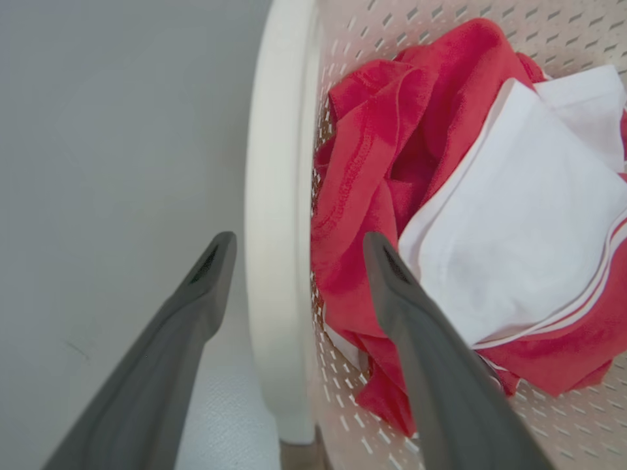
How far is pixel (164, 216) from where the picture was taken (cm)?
About 19.4 cm from the camera.
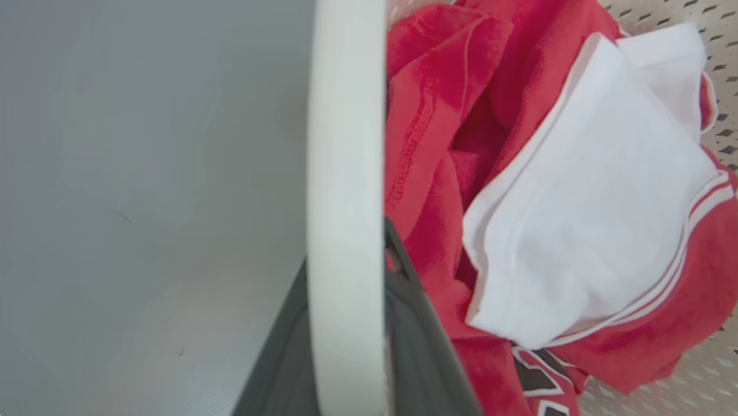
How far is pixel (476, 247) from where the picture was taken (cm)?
About 11.9 cm from the camera.
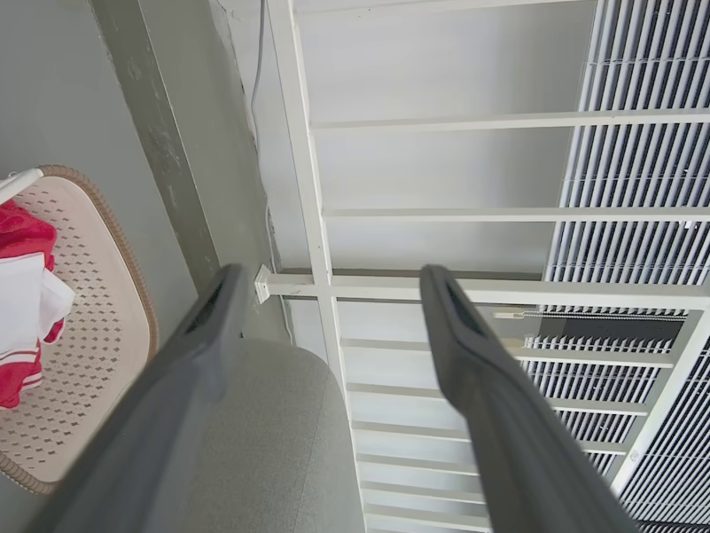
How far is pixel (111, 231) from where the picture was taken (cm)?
About 45.1 cm from the camera.
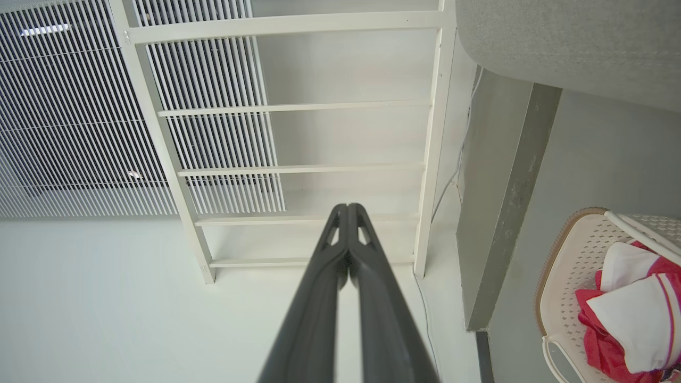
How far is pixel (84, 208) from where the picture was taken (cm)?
About 118.8 cm from the camera.
